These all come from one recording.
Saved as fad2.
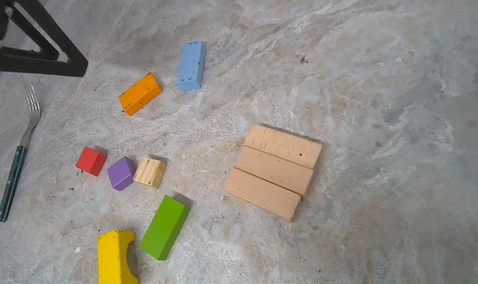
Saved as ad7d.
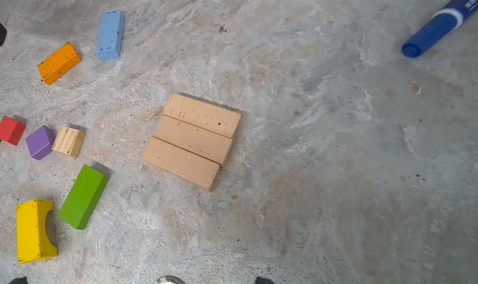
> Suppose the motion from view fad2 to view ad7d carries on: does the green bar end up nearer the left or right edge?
Left
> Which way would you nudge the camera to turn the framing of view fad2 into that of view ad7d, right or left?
Right
